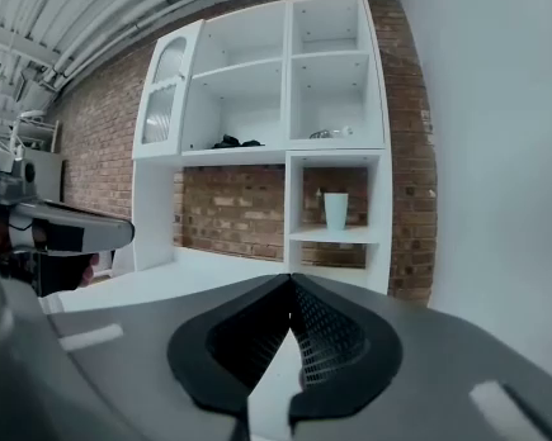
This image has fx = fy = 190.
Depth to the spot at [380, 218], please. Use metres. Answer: 0.508 m
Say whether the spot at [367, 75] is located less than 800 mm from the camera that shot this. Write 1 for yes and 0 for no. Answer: 1
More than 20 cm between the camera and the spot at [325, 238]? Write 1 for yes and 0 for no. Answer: 1
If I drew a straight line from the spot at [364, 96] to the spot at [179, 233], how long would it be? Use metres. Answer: 1.183 m
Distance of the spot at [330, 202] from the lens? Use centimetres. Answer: 59.1 cm
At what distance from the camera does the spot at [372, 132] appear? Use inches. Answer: 19.9 in
